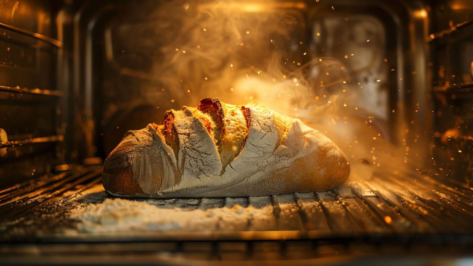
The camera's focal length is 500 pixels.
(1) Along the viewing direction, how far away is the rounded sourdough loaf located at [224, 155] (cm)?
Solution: approximately 54.8 cm
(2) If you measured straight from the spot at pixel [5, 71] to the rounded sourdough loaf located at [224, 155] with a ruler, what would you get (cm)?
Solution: approximately 26.7 cm
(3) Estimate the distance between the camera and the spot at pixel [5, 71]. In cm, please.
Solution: approximately 57.1 cm
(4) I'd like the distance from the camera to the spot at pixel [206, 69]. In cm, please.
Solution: approximately 68.2 cm
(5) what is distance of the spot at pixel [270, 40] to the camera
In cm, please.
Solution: approximately 67.6 cm
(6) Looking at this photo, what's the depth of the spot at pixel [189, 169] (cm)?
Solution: approximately 54.0 cm
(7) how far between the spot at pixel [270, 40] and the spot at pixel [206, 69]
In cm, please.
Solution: approximately 9.4 cm
